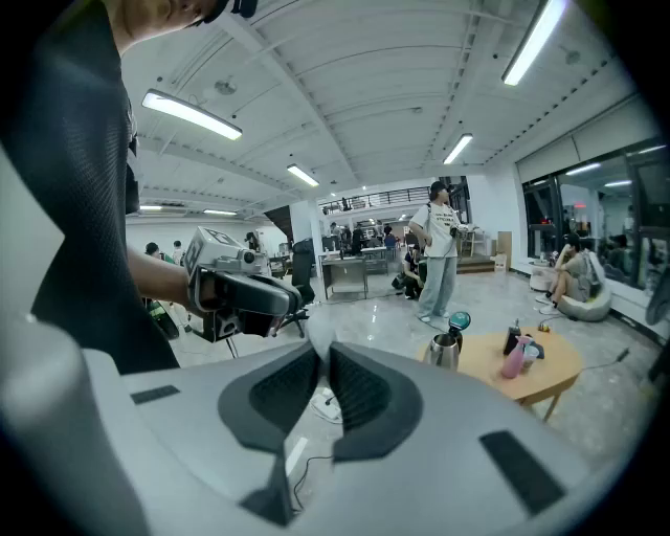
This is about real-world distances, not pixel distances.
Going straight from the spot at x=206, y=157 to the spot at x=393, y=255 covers 5.27m.
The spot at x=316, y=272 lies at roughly 5.26m from the camera.
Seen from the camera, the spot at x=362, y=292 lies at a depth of 3.19m.
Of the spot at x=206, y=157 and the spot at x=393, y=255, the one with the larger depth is the spot at x=393, y=255.
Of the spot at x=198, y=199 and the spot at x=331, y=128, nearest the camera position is the spot at x=331, y=128.
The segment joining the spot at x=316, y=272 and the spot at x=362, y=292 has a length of 2.38m.
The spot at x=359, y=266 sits 2.89m from the camera.
